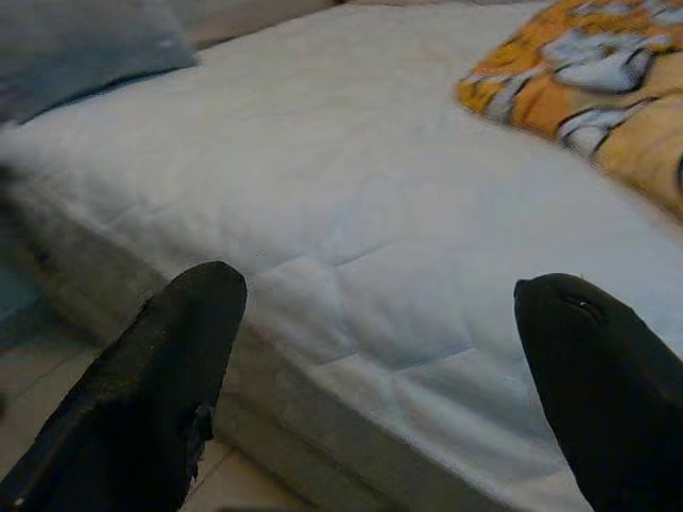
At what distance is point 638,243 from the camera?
0.353m

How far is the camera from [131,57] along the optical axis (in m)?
0.886

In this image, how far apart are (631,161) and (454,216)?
16.9 cm

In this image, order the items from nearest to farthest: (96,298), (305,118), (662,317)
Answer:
(662,317) < (305,118) < (96,298)

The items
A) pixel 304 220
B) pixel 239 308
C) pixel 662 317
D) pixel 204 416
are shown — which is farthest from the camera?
pixel 304 220

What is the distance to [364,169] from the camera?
515 mm

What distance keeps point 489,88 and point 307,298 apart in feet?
1.333

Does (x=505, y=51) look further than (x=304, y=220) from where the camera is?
Yes

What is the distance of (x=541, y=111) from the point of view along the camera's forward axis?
0.504m

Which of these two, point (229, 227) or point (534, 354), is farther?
point (229, 227)

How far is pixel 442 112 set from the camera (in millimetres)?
613

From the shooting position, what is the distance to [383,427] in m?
0.379

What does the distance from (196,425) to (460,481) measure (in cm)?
32.8

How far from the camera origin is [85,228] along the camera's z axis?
2.033 ft

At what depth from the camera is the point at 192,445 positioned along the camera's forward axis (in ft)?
0.234

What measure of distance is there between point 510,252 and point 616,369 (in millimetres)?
321

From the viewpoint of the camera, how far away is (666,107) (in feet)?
1.303

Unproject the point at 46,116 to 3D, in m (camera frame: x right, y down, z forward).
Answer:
(-0.591, -0.279, 0.846)

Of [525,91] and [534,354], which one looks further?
[525,91]

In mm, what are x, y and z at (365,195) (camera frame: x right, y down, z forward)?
(21, -67, 471)

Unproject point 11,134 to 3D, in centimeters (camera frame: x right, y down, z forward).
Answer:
(-63.7, -23.5, 81.6)

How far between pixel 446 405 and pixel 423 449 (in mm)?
48

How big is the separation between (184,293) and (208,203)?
46.9cm
